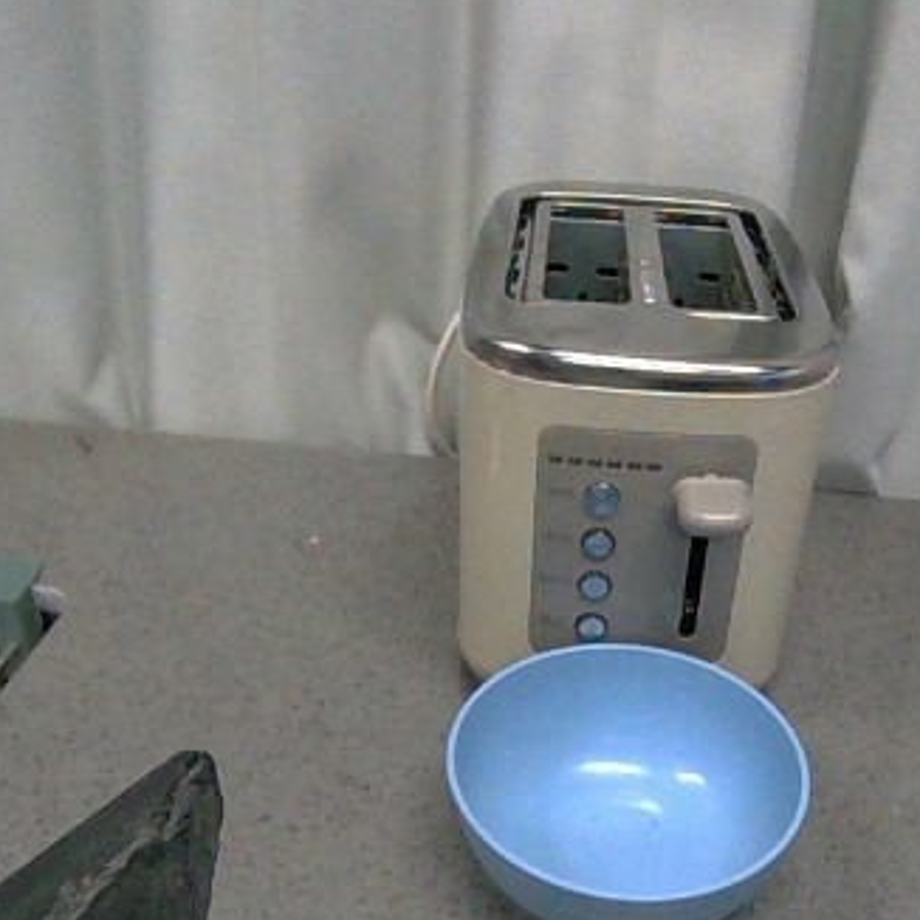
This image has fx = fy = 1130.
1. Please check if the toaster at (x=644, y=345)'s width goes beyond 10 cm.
Yes.
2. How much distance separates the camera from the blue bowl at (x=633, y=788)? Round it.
Somewhere near 48 cm.
